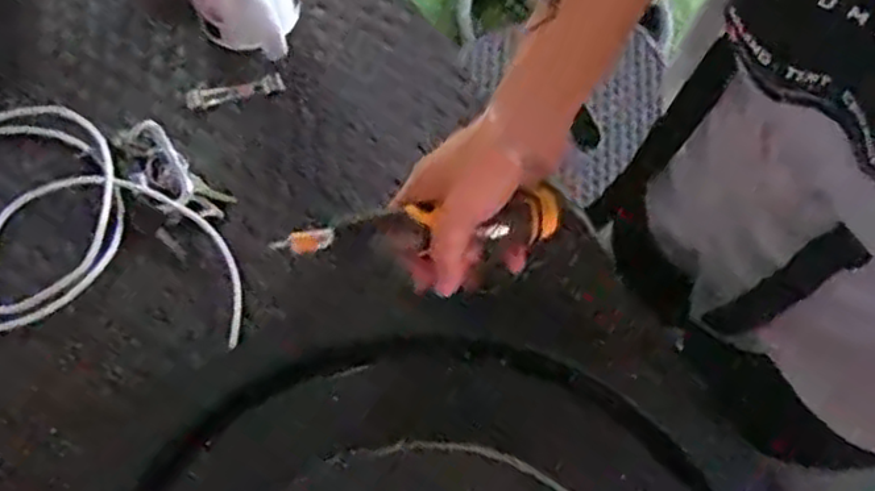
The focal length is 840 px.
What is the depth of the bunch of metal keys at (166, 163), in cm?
62.5
